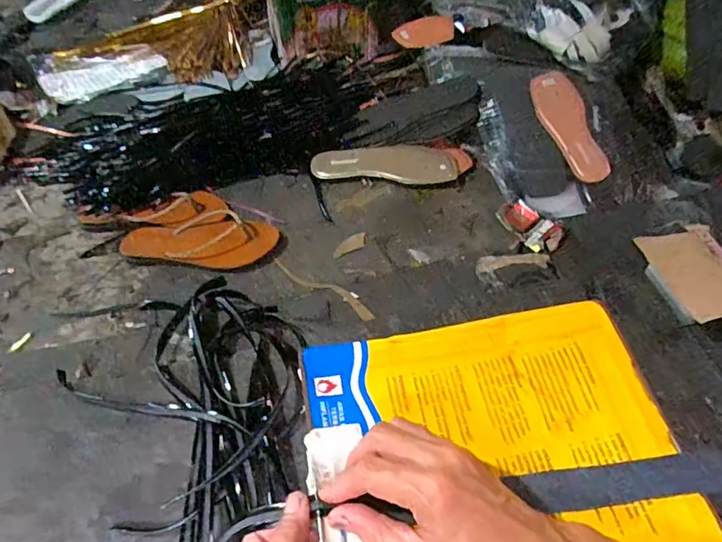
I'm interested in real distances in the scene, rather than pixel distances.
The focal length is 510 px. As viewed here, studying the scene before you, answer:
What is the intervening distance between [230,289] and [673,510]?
1.872ft

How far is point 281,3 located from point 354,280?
66.0 centimetres

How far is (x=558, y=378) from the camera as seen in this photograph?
399 millimetres

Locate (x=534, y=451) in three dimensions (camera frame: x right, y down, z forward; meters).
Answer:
(0.125, 0.130, 0.370)

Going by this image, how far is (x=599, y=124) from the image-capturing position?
920 mm

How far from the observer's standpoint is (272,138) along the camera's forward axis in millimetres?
1024

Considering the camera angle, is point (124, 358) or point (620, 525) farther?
point (124, 358)

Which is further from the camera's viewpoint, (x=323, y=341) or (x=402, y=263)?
(x=402, y=263)

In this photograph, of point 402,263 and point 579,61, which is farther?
point 579,61

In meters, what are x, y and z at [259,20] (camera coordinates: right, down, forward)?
(-0.252, -0.620, 1.271)

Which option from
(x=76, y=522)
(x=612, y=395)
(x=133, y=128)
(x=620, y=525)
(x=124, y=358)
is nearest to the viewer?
(x=620, y=525)

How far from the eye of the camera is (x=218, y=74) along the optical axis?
1134 millimetres

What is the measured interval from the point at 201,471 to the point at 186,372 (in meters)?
0.137

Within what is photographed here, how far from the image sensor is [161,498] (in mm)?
578

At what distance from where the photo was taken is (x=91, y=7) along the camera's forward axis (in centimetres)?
135.2

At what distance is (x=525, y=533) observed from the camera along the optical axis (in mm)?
296

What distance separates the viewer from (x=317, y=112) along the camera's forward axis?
106.8cm

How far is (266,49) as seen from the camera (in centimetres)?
120.1

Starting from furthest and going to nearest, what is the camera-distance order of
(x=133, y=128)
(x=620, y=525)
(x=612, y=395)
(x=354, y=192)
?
(x=133, y=128) → (x=354, y=192) → (x=612, y=395) → (x=620, y=525)

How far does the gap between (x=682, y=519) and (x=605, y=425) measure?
71 mm

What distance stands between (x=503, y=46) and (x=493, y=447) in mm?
837

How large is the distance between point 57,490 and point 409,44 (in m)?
0.956

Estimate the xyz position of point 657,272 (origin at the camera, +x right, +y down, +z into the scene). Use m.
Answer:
(0.413, 0.002, 0.716)
